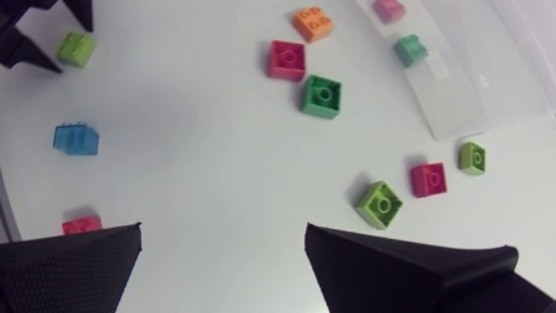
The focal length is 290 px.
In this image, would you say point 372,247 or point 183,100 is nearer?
point 372,247

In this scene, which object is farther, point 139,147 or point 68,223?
point 139,147

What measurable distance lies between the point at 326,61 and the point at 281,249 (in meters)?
0.19

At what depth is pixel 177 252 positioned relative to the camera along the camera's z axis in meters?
0.22

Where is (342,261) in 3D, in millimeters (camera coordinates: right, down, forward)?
(21, 32, 83)

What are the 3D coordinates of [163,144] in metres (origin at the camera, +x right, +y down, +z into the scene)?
(-0.099, -0.011, 0.234)

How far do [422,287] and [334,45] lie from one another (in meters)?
0.29

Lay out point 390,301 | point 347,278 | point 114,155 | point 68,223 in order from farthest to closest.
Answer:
point 114,155
point 68,223
point 347,278
point 390,301

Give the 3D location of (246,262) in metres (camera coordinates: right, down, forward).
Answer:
(-0.025, 0.089, 0.227)

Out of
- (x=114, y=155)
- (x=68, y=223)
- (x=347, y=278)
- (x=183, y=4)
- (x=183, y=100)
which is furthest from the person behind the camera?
(x=183, y=4)

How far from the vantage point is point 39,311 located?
0.120 feet

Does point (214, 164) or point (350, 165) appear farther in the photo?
point (350, 165)

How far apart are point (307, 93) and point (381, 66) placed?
11.6 centimetres

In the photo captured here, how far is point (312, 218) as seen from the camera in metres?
0.25

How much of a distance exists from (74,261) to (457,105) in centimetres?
32.3

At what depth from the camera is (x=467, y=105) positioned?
24.6 cm

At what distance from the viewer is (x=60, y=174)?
0.679 feet

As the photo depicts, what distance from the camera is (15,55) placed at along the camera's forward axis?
0.14 m

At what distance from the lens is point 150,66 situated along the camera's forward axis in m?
0.25

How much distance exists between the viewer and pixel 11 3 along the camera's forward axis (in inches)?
4.57

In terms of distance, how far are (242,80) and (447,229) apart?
0.28 metres

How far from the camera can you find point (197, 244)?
222 millimetres

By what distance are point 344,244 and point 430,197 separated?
24.5cm
